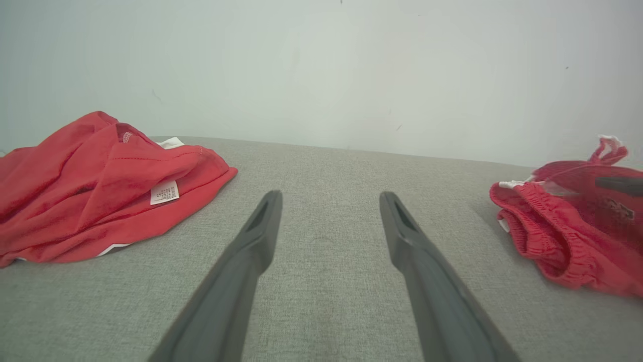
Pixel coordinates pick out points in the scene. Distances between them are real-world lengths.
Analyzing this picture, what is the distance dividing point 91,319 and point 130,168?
131 millimetres

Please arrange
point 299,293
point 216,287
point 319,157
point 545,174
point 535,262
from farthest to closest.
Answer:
point 319,157, point 545,174, point 535,262, point 299,293, point 216,287

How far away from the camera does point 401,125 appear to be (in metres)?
0.615

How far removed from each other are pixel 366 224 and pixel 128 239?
0.229m

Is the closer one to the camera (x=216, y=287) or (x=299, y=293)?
(x=216, y=287)

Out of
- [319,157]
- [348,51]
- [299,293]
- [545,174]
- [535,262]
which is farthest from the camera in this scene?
[348,51]

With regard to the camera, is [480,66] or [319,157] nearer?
[319,157]

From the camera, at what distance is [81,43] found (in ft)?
1.628

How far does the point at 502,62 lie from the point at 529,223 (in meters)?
0.505

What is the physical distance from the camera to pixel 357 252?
233 mm

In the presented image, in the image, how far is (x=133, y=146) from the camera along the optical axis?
0.240 metres

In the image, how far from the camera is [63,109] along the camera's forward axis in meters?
0.564

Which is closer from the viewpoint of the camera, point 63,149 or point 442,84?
point 63,149

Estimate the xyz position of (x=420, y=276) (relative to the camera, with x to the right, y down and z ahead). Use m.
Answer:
(0.030, 0.026, 0.073)

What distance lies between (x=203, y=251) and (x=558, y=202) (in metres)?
0.360

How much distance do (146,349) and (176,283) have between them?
0.049 m

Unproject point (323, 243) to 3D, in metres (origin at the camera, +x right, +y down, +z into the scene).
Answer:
(0.002, 0.050, 0.237)

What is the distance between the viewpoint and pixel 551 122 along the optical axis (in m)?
0.619

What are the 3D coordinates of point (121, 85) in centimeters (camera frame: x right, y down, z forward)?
(-46.5, -24.9, 54.2)

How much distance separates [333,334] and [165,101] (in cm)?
63.2

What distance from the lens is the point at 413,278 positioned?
3.04 inches

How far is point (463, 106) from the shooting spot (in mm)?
593

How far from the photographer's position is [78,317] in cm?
16.6
